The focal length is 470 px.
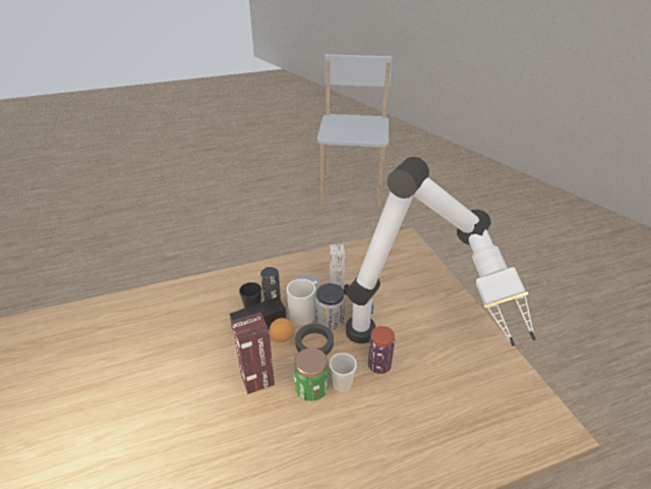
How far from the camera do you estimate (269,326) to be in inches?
53.26

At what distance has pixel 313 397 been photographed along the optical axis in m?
1.158

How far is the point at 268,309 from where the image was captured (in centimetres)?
134.2

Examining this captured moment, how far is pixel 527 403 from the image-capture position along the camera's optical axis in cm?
116.8

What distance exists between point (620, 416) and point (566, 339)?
404 mm

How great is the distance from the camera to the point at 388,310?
142.3 centimetres

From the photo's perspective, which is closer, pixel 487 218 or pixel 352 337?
pixel 487 218

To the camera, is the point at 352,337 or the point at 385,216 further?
the point at 352,337

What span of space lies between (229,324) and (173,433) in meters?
0.353

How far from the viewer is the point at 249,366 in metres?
1.127

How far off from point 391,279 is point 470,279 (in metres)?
1.164

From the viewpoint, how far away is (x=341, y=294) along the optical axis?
1.311m

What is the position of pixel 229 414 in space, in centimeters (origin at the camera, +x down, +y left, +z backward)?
(41.5, 23.5, -114.5)

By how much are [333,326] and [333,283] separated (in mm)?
123

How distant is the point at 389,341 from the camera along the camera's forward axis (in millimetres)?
1163

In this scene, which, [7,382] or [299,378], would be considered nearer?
[299,378]

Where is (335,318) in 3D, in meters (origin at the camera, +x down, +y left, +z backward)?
(0.209, -0.027, -1.327)

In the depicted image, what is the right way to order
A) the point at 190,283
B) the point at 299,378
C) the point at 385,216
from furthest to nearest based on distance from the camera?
the point at 190,283 > the point at 299,378 > the point at 385,216

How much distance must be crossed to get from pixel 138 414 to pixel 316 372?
1.483 feet

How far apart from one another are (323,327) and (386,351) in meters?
0.225

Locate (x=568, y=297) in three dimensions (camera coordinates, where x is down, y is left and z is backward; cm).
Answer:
(27.8, -126.2, -243.2)

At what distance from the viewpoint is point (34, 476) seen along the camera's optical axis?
3.360 ft

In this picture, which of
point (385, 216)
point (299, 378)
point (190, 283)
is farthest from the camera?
point (190, 283)
